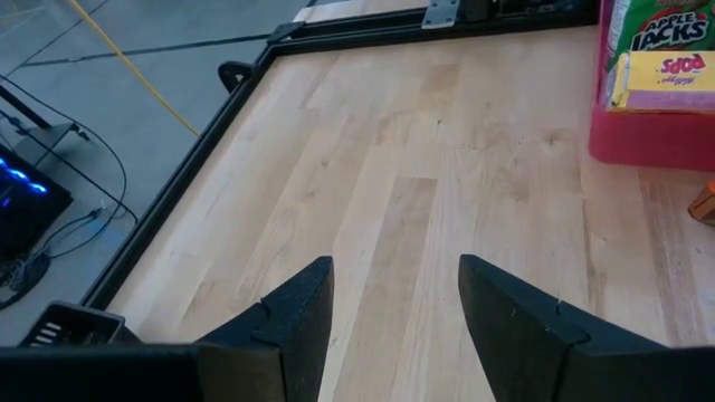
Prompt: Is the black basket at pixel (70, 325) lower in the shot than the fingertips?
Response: yes

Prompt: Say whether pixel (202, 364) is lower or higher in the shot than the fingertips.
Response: lower

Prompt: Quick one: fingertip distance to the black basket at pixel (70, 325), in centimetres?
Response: 42.2 cm

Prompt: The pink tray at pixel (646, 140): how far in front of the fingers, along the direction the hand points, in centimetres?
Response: 21.9 cm

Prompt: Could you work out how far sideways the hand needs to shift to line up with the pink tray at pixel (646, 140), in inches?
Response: 9.4 in to the right

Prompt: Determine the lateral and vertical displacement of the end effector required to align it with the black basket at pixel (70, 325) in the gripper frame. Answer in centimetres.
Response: 31.3 cm to the left, 19.0 cm down

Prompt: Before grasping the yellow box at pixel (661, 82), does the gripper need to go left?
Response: no

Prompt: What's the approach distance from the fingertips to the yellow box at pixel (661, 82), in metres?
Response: 0.177 m

